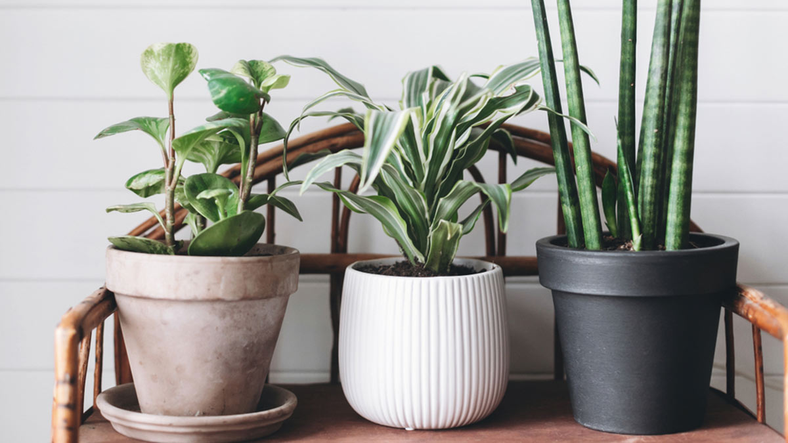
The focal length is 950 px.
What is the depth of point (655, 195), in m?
0.78
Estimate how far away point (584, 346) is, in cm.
76.0
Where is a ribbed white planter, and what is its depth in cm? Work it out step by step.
Position in the image: (424, 347)
Opposite edges: (339, 348), (507, 345)
Size in the image = √((507 − 339)² + (348 − 345)²) = 168 px
Physical size ≈ 13.6 cm
Distance from the camera = focal length × physical size / size in the image = 950 × 13.6 / 168 = 76.9 cm
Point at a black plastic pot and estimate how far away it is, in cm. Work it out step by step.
Position in the image: (639, 330)
Opposite edges: (635, 432), (641, 251)
Size in the image = √((641 − 635)² + (432 − 251)²) = 181 px
Physical size ≈ 14.3 cm
Distance from the camera = focal length × physical size / size in the image = 950 × 14.3 / 181 = 75.1 cm
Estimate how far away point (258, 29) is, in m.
0.97
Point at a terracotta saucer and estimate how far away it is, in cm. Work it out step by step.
Position in the image: (199, 426)
Opposite edges: (102, 413), (287, 418)
Size in the image = √((287 − 102)² + (418 − 413)²) = 185 px
Physical size ≈ 14.6 cm
Distance from the camera = focal length × physical size / size in the image = 950 × 14.6 / 185 = 75.0 cm
